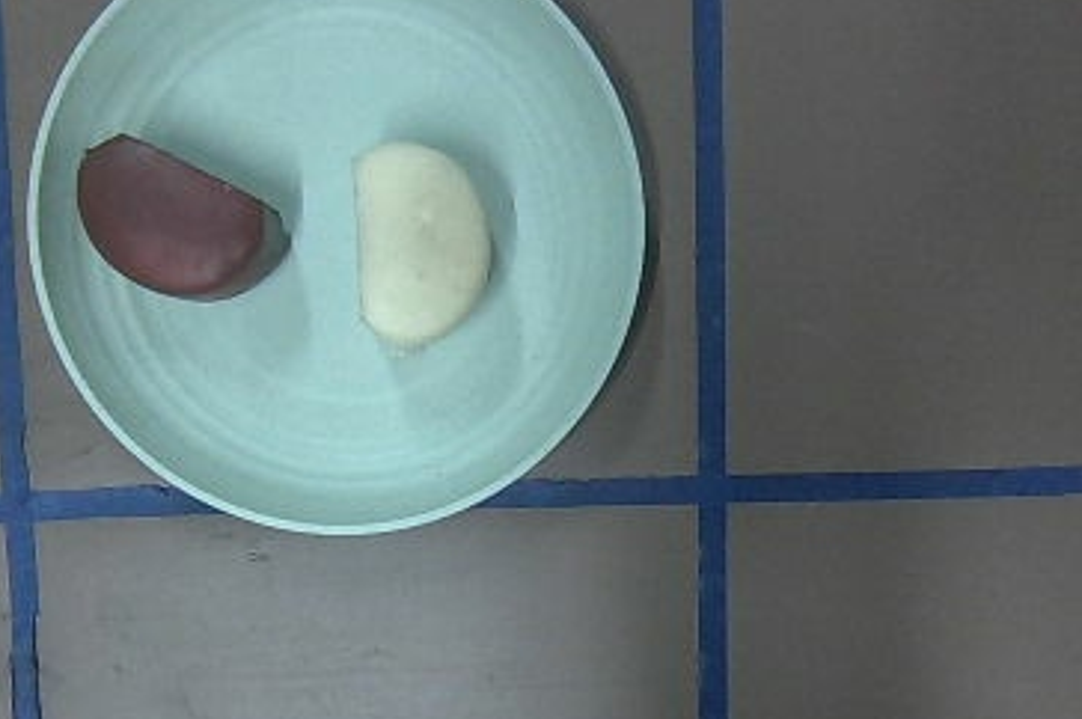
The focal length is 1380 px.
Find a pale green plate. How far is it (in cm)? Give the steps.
Position in the image: (298, 43)
Endpoints: (31, 221), (643, 221)
Size in pixels = 643 - 31 = 612 px
Physical size ≈ 19.9 cm
Distance from the camera = focal length × physical size / size in pixels = 1380 × 19.9 / 612 = 44.9 cm
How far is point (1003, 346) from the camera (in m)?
0.477
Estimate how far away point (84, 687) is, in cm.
48.6
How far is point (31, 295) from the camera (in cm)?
47.2
